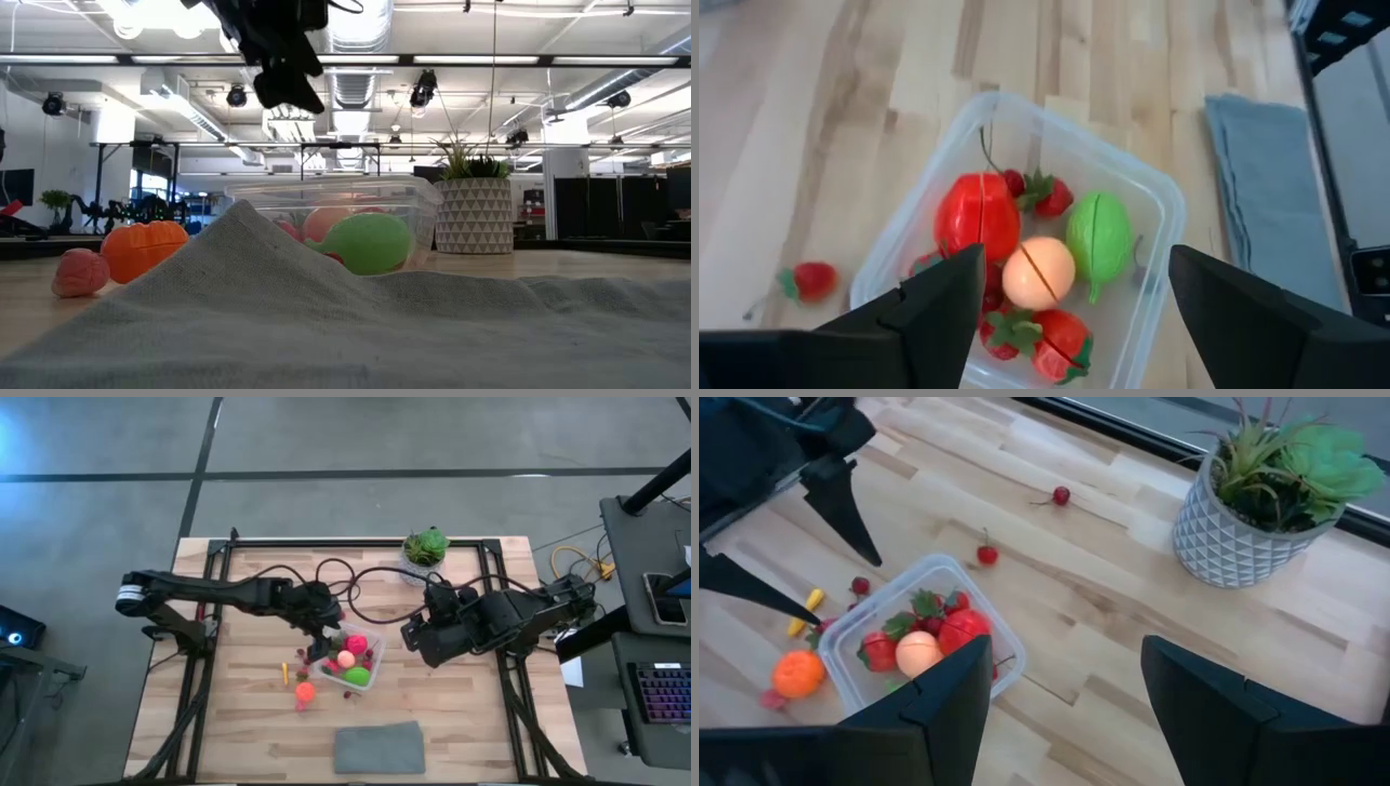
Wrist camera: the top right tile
What lateral and vertical jog brings the TCP onto the line toward the peach-yellow ball located at (1038, 273)? A rough figure will do.

16 mm to the left and 64 mm down

Does the lone strawberry located at (809, 280) lie closer than 280 mm to the tips of the claw?

yes

Still short of the peach-yellow ball located at (1038, 273) after the jaws advance 41 mm straight ahead?

yes

